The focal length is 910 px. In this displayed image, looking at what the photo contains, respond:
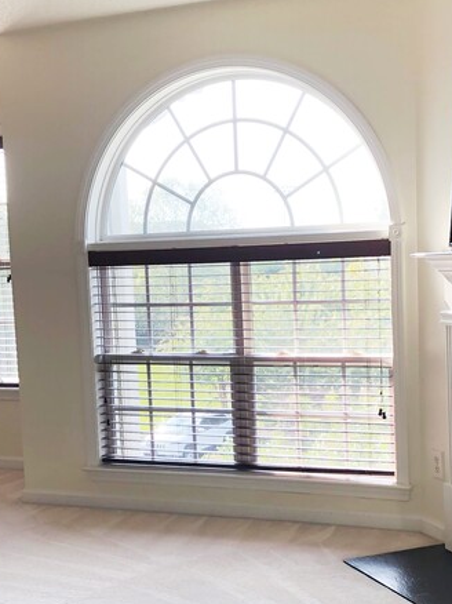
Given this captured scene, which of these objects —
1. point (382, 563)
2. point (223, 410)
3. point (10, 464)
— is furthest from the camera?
point (10, 464)

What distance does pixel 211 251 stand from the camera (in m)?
4.87

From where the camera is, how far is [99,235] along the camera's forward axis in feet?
17.0

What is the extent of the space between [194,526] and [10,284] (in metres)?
2.27

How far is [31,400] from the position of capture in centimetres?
535

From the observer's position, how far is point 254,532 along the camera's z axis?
4576mm

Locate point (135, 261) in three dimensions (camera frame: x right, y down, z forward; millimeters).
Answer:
(-497, -221, 5034)

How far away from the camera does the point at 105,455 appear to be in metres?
5.22

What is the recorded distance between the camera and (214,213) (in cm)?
493

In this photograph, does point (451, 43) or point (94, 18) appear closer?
point (451, 43)

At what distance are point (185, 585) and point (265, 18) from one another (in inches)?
109

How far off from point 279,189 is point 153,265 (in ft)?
2.69

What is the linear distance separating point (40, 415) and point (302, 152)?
2.15 meters

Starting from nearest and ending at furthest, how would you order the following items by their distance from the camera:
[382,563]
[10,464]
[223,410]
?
1. [382,563]
2. [223,410]
3. [10,464]

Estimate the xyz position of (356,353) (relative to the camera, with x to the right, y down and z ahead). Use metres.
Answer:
(0.66, 0.26, 4.60)

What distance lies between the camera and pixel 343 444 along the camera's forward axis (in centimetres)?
465

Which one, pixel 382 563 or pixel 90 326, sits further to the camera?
pixel 90 326

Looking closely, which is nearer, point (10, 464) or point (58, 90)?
point (58, 90)

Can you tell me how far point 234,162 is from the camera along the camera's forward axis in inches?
191

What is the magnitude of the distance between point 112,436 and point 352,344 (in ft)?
5.04

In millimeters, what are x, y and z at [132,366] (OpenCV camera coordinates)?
(-525, 364, 5138)

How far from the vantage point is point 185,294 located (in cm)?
500

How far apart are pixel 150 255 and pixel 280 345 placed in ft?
2.87
